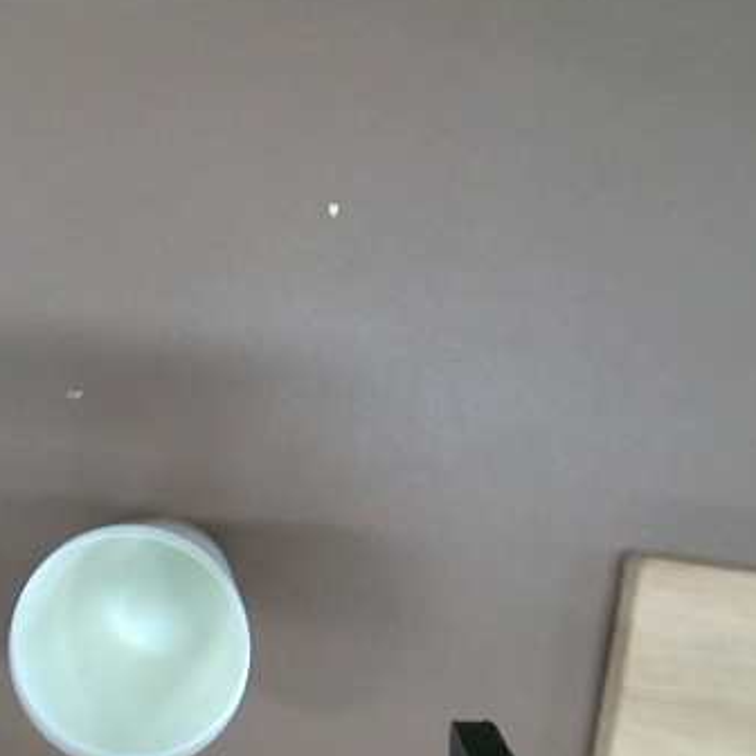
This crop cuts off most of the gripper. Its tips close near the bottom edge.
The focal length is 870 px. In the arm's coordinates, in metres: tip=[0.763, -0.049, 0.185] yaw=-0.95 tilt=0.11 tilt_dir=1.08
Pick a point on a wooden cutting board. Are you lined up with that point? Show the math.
Wooden cutting board: pixel (727, 658)
Where the gripper would land: (231, 596)
Offset right in the image ~ 0.188 m
Offset up in the image ~ -0.038 m
Image right, in the arm's axes = (cos(yaw), sin(yaw)) = (cos(-0.95), sin(-0.95)) = (0.582, -0.813)
Image up, in the arm's axes = (-sin(yaw), cos(yaw)) = (0.813, 0.582)
Move = offset right * image right + offset up * image up = 0.188 * (0.582, -0.813) + (-0.038) * (0.813, 0.582) = (0.079, -0.175) m
New position = tip + move = (0.763, -0.049) + (0.079, -0.175) = (0.842, -0.224) m
Length of the move = sqrt(0.079**2 + (-0.175)**2) = 0.192 m
Lined up (within 0.02 m)? 0.192 >= 0.02, so no
